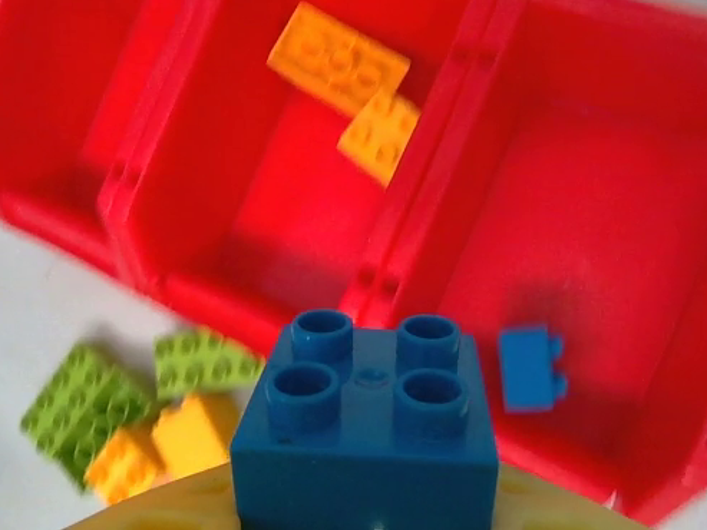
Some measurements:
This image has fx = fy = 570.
Under the convention that brightness falls off with distance from the lens in a depth image, which object shows up more brightly, the small blue lego at pixel [531, 368] or the blue four-stud lego at pixel [366, 476]?
=> The blue four-stud lego.
Reading the scene left to right like a line of text, which comes first, the blue four-stud lego at pixel [366, 476] or the small blue lego at pixel [531, 368]?
=> The blue four-stud lego.
If the gripper drifted off the blue four-stud lego at pixel [366, 476] and ended up over the small blue lego at pixel [531, 368], which way did it drift, left or right?
=> Right.
Dragging both straight at the camera, does the blue four-stud lego at pixel [366, 476] reach it before the small blue lego at pixel [531, 368]?
=> Yes.
